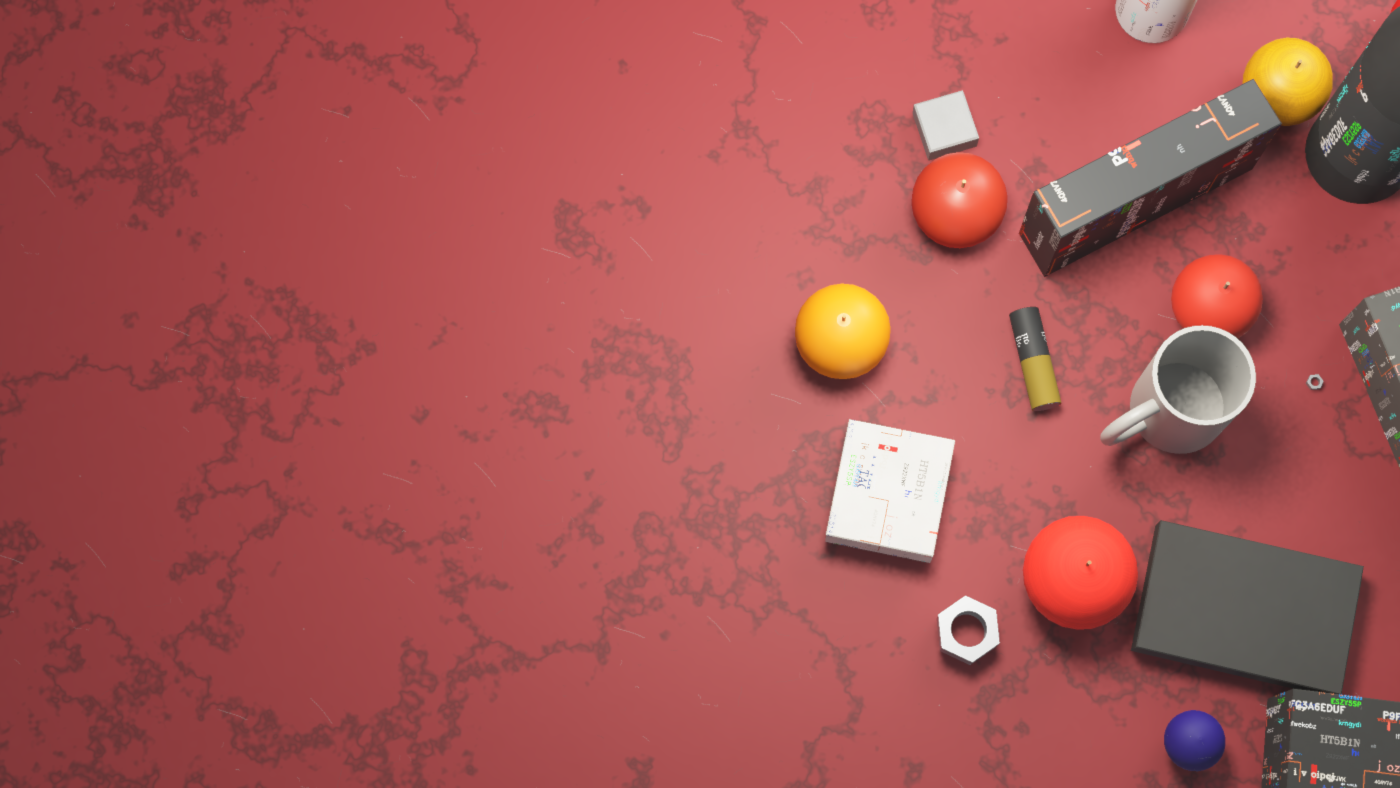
**How far away does the spot at pixel column 871, row 303 sit from the point where this was shot?**
~4.7 ft.

**What's the distance from my viewpoint to the spot at pixel column 1072, row 478?**
~4.8 ft.

**Checking: how far is the nut @ column 980, row 614 from my camera right now?**
~4.7 ft.

